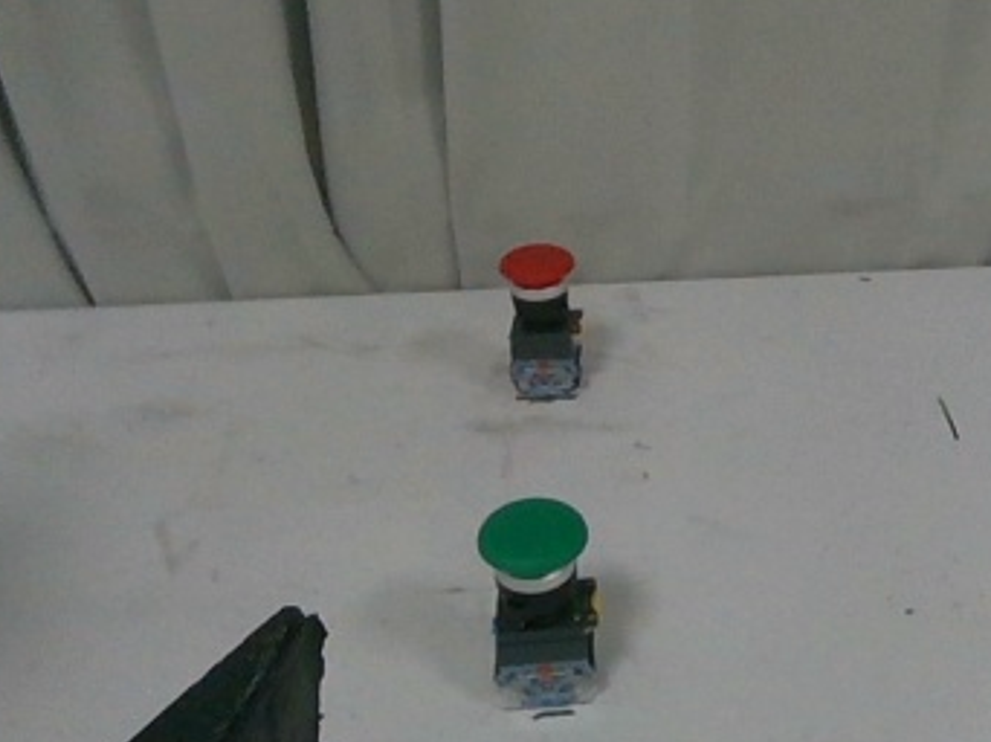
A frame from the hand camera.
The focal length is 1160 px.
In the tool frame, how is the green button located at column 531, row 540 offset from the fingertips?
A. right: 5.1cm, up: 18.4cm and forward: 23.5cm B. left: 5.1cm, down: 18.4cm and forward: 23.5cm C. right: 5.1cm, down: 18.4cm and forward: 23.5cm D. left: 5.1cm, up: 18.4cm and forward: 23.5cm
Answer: B. left: 5.1cm, down: 18.4cm and forward: 23.5cm
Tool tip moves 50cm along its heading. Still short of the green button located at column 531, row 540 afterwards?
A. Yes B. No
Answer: B. No
